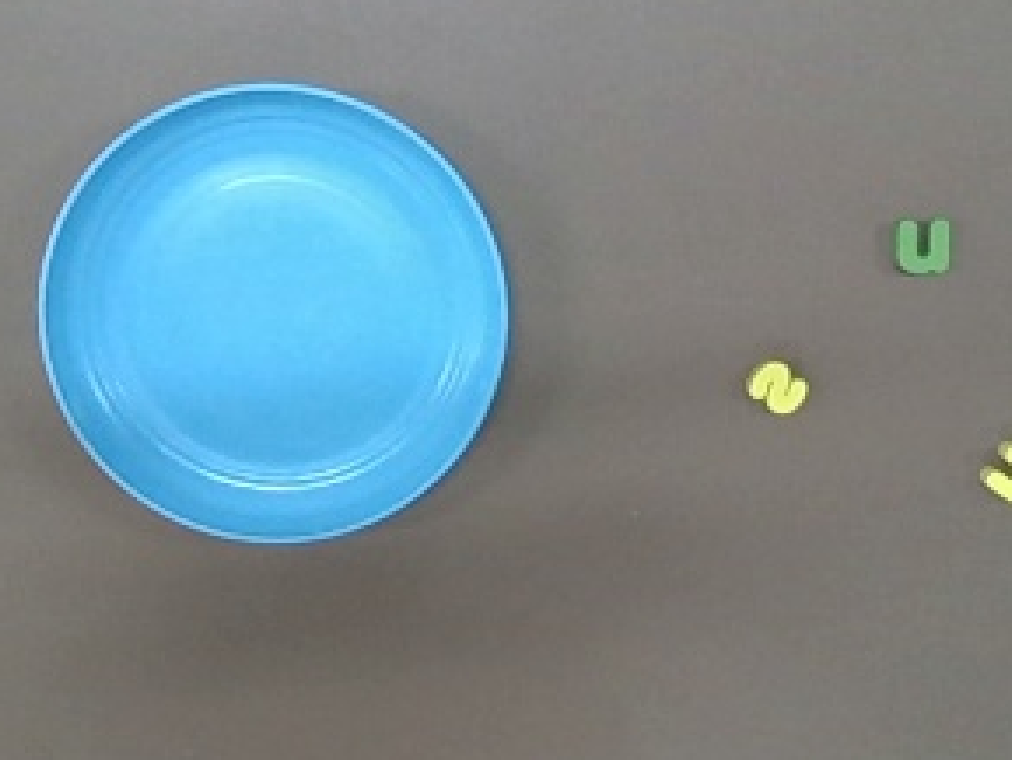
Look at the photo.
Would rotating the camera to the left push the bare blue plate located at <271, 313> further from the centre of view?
no
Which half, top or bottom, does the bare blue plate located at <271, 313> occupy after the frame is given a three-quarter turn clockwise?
bottom
